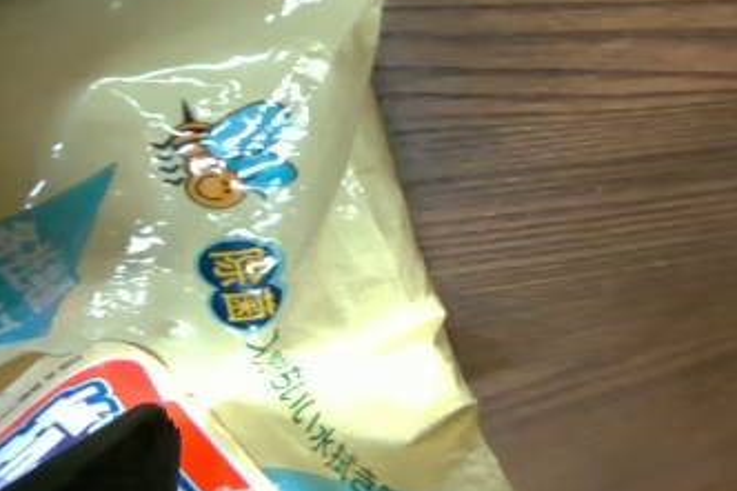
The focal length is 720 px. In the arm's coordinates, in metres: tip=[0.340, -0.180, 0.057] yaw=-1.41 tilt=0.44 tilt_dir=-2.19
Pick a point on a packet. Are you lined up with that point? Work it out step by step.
Packet: pixel (76, 198)
Going straight down, the gripper lands at: (357, 159)
Gap right in the picture ≈ -0.041 m
Gap up in the picture ≈ 0.021 m, ignoring height (the point only appears below the landing spot because of the viewpoint)
Picture right, in the arm's axes = (cos(yaw), sin(yaw)) = (cos(-1.41), sin(-1.41)) = (0.160, -0.987)
Picture up, in the arm's axes = (-sin(yaw), cos(yaw)) = (0.987, 0.160)
Move = gap right × picture right + gap up × picture up = -0.041 × (0.160, -0.987) + 0.021 × (0.987, 0.160) = (0.014, 0.044) m
Goal = tip + move = (0.340, -0.180) + (0.014, 0.044) = (0.354, -0.136) m
Length of the move = √(0.014² + 0.044²) = 0.046 m
Lined up (within 0.02 m)? 0.046 ≥ 0.02, so no
